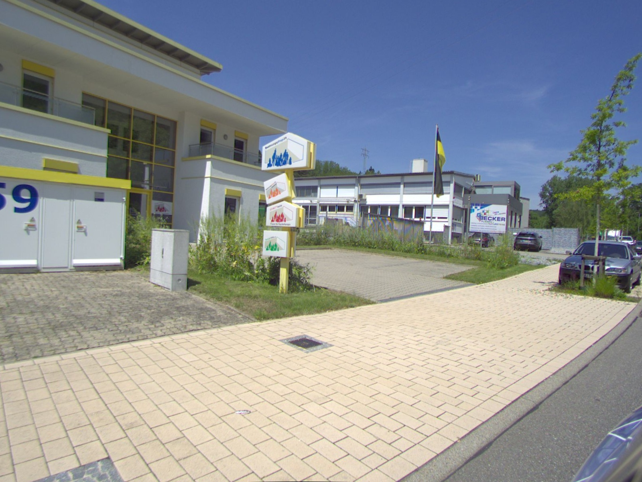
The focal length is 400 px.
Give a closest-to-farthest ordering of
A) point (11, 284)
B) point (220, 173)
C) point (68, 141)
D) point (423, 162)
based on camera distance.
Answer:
point (11, 284) < point (68, 141) < point (220, 173) < point (423, 162)

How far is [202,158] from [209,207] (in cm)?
232

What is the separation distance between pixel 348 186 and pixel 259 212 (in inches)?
1451

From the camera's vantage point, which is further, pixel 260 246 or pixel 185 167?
pixel 185 167

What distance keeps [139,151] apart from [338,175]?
2604 centimetres

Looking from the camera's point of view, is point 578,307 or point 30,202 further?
point 578,307

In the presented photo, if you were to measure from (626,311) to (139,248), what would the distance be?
11.4 metres

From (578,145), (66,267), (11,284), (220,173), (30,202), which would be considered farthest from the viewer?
(220,173)

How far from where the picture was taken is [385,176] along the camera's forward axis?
4215 centimetres

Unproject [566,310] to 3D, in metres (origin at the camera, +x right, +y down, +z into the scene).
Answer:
(4.86, 1.32, 8.17)

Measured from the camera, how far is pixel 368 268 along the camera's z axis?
1359 cm

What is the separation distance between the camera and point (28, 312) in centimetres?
543

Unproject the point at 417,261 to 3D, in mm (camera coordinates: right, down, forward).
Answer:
(4122, 850, 17327)

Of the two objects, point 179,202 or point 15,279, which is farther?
point 179,202

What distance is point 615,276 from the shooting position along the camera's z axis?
10.6m

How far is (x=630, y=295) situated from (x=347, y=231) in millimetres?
17645

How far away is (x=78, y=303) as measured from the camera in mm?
6130

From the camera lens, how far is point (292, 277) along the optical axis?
835 cm

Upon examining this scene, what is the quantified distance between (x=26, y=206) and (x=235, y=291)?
189 inches

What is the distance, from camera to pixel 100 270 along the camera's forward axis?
8972mm

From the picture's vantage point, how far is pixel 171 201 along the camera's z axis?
20204 mm

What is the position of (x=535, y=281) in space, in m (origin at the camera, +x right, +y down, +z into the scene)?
(6.65, 1.21, 12.74)

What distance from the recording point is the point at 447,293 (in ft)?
31.3
